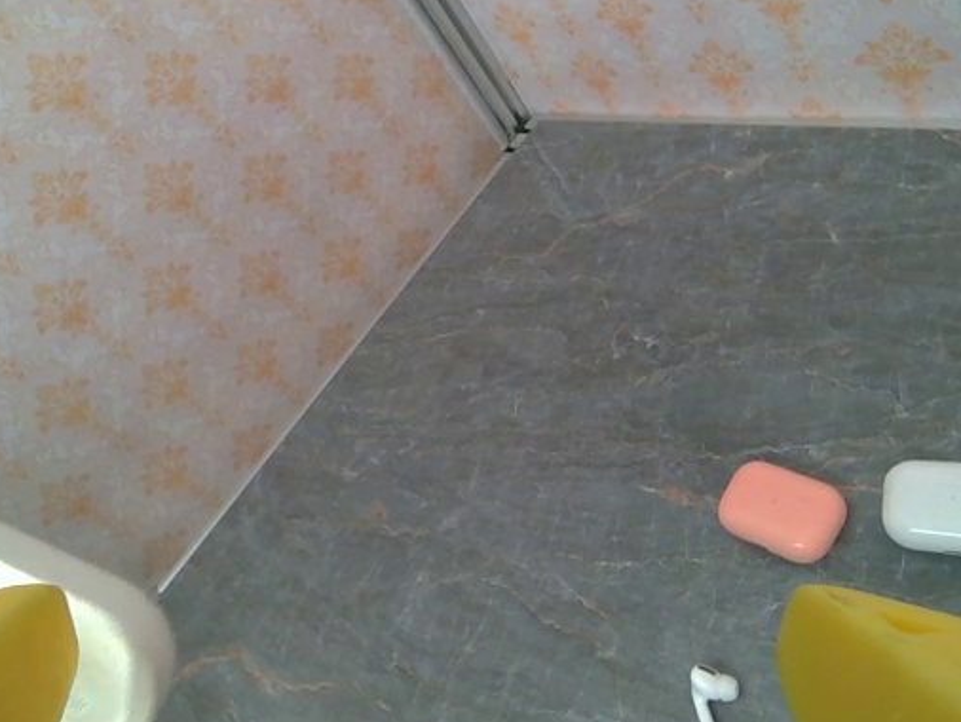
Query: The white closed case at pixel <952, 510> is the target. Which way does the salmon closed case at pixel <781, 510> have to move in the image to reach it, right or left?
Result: Right
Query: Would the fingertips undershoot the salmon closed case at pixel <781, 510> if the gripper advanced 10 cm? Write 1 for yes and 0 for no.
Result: 1
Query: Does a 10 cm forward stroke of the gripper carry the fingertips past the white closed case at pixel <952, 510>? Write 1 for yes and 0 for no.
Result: 0
